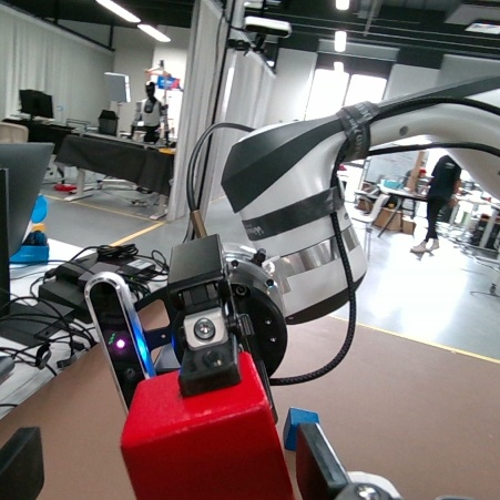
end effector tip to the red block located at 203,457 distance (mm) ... 28
